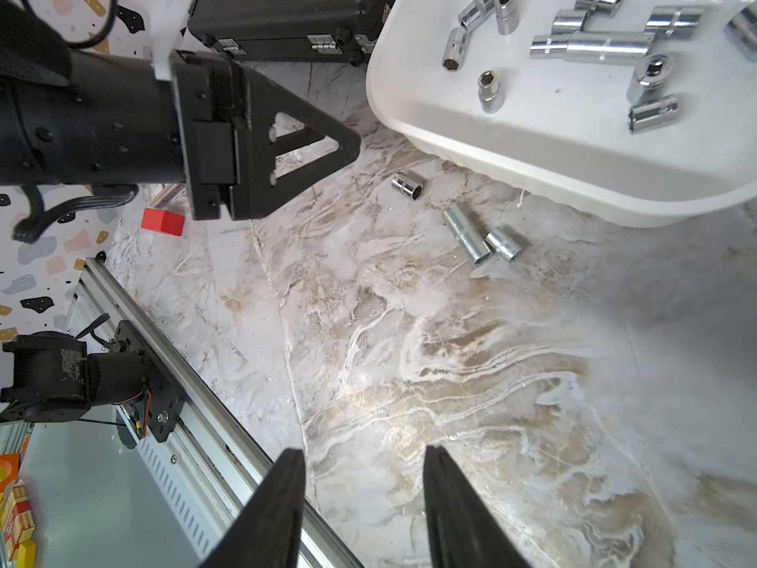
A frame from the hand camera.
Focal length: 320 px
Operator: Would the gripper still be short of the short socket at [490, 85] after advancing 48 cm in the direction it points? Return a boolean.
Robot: false
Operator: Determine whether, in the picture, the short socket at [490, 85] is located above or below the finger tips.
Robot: above
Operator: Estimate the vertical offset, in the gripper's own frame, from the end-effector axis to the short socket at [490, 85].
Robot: up 10.4 cm
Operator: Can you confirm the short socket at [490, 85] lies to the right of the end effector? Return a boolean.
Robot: true
